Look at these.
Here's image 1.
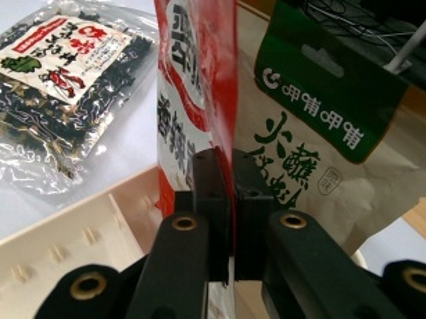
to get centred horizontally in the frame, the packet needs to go right.
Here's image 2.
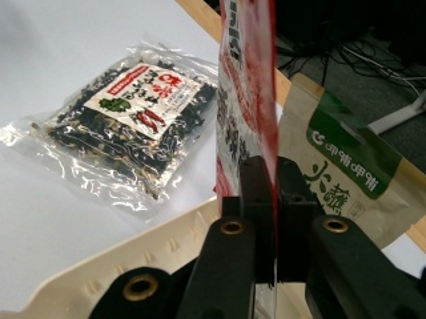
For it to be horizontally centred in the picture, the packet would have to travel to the left.
